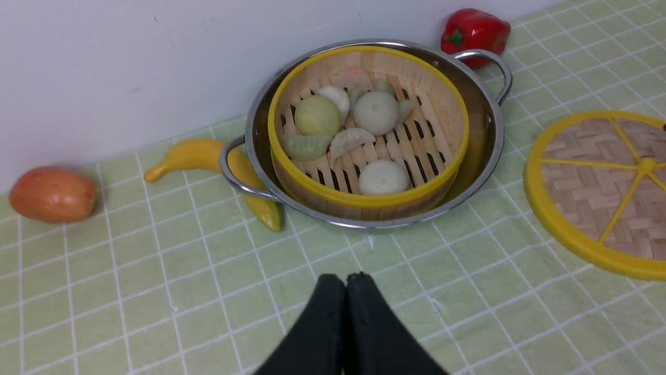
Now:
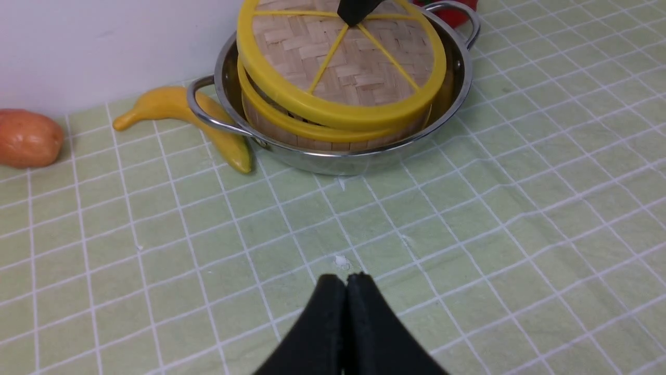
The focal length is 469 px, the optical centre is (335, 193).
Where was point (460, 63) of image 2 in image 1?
[490, 120]
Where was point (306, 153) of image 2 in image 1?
[336, 223]
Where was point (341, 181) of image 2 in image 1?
[370, 238]
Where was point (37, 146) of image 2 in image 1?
[73, 207]
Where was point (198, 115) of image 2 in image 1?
[229, 181]
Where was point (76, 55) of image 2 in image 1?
[108, 109]
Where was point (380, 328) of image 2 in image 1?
on the gripper
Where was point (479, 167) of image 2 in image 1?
[509, 224]
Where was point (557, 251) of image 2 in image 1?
[588, 319]
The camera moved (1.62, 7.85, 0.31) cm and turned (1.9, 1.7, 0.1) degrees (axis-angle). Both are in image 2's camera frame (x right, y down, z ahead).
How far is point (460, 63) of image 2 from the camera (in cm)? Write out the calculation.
In image 1: (490, 120)
Lens distortion: small
With the camera's turn undone = (490, 120) rotated by (-1.9, -1.7, -0.1) degrees = (474, 136)
Shift in y = 136 - 63 = 73 px
Pixels from centre = 136 - 193 = -57 px
Depth = (focal length * move down - pixels from centre * move ahead) / shift = (469 * 7.85 - (-57) * 0.31) / 73 = (3681.65 - (-17.67)) / 73 = 3699.32 / 73 = 50.7 cm
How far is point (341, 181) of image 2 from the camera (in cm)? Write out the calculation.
In image 1: (370, 238)
Lens distortion: small
With the camera's turn undone = (370, 238) rotated by (-1.9, -1.7, -0.1) degrees = (356, 254)
Shift in y = 254 - 181 = 73 px
Pixels from centre = 254 - 193 = 61 px
Depth = (focal length * move down - pixels from centre * move ahead) / shift = (469 * 7.85 - 61 * 0.31) / 73 = (3681.65 - 18.91) / 73 = 3662.74 / 73 = 50.2 cm
